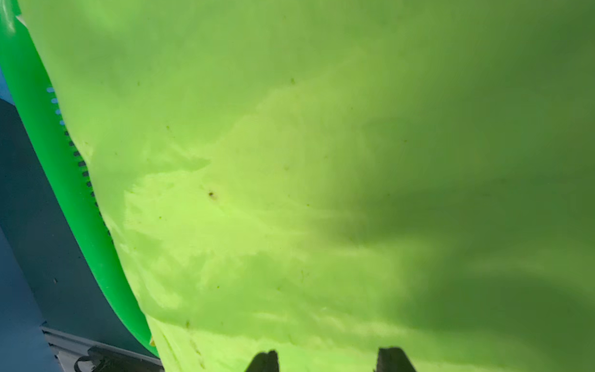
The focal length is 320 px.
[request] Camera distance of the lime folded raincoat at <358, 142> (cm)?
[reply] 9.5
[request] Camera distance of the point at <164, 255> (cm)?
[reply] 14.9
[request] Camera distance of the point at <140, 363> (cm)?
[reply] 49.0
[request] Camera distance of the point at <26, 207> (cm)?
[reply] 54.3
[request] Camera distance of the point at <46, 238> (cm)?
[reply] 53.8
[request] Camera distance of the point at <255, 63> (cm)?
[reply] 9.9
